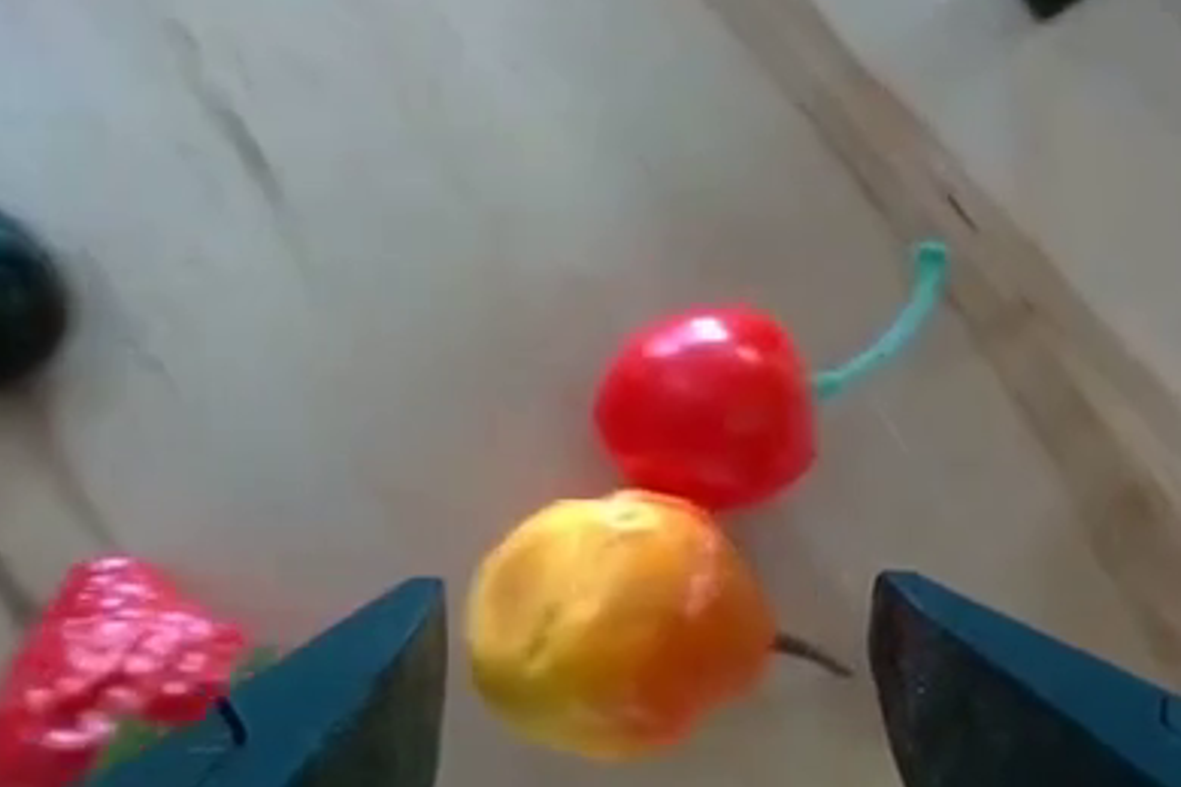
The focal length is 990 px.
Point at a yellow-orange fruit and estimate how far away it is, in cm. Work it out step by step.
Location: (616, 606)
Endpoints: (492, 703), (732, 544)
Span in the image = sqrt((732 - 492)^2 + (703 - 544)^2) = 288 px
Actual span: about 3.0 cm
Distance from the camera = focal length * actual span / span in the image = 990 * 3.0 / 288 = 10.3 cm
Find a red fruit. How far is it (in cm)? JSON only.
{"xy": [125, 658], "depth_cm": 10.0}
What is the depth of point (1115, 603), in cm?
13.1
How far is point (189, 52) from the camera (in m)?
0.128
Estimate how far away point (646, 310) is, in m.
0.129
